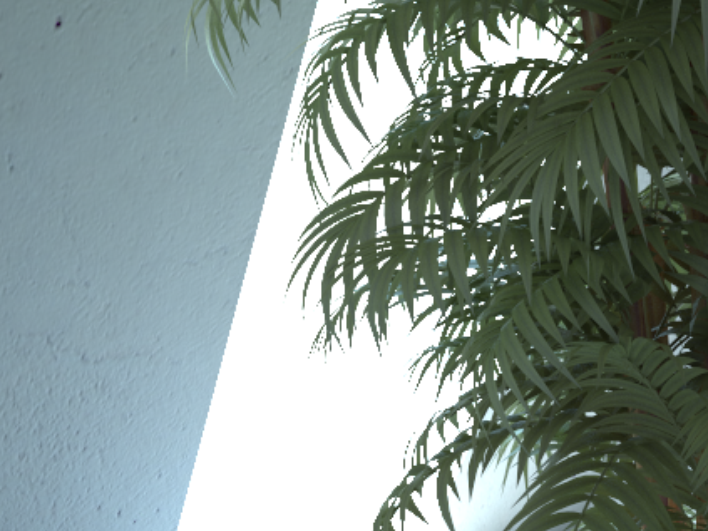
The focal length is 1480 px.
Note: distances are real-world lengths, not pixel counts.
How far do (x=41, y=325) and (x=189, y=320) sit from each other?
0.28 m

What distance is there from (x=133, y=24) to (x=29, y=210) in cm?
35

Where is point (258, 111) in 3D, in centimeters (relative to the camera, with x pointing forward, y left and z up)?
(237, 15, 25)

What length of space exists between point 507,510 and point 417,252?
2.39 meters

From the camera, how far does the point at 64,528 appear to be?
2.85 meters

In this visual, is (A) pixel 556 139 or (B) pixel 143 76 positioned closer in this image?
(A) pixel 556 139

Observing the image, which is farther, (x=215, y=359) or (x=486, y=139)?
(x=215, y=359)

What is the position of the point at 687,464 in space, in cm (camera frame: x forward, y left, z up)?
(139, -31, -19)

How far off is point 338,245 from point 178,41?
102cm

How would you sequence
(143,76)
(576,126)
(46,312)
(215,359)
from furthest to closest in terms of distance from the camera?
(215,359) > (46,312) > (143,76) > (576,126)

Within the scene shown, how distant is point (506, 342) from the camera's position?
1.28 metres

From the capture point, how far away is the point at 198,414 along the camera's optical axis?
2.79 m

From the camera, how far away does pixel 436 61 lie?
1636mm

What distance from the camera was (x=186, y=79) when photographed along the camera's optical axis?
2.26m

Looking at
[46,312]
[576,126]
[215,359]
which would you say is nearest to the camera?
[576,126]

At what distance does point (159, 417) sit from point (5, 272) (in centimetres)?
52

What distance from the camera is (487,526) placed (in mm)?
3506

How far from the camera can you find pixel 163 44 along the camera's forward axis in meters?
2.20

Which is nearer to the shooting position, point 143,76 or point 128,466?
point 143,76

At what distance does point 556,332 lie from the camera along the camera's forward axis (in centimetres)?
126

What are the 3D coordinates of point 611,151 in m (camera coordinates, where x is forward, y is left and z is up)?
(1.18, -0.20, 0.09)

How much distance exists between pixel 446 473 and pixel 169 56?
99cm

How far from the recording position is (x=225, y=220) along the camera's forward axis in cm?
249
